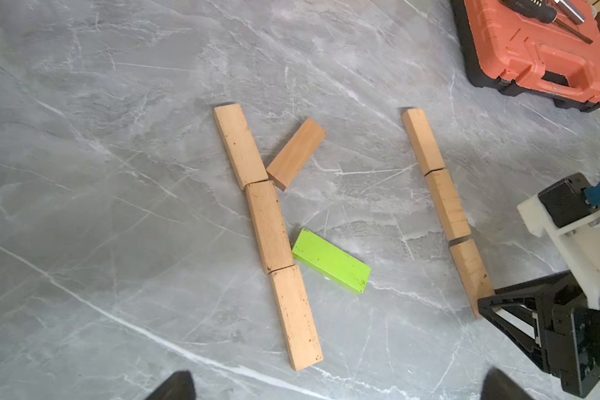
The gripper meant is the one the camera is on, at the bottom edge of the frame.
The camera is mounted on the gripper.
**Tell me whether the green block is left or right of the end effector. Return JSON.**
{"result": "left"}

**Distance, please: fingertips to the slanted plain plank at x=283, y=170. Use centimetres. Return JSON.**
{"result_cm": 22.4}

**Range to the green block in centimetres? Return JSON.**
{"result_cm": 28.3}

